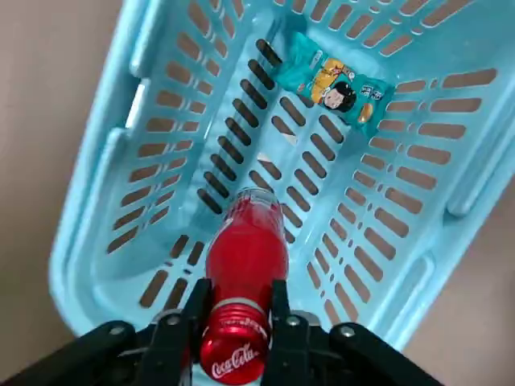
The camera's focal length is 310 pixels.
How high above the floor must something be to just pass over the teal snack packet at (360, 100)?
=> 3.9 cm.
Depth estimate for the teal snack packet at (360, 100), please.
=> 30.3 cm.
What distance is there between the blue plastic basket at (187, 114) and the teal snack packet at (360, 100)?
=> 16.6 cm.
